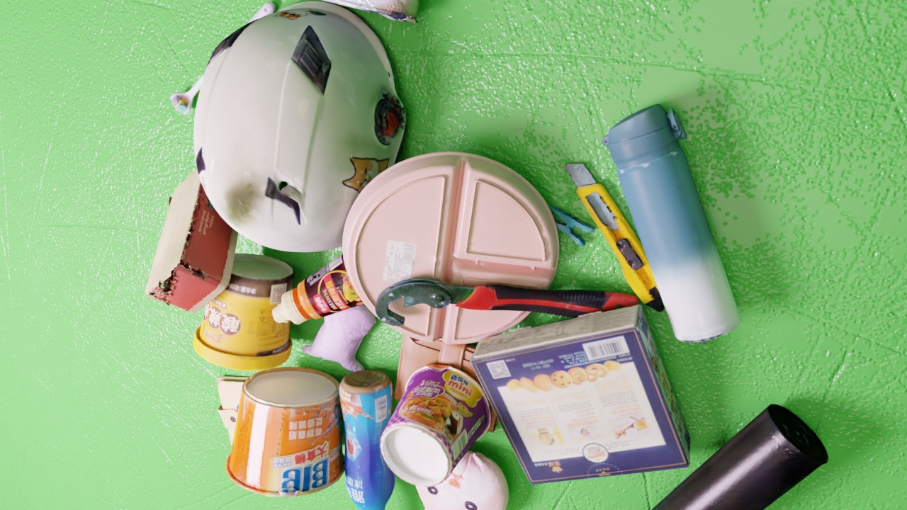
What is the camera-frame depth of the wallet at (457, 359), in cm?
77.4
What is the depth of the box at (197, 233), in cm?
75.7
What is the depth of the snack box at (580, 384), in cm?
69.0
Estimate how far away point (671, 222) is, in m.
0.57
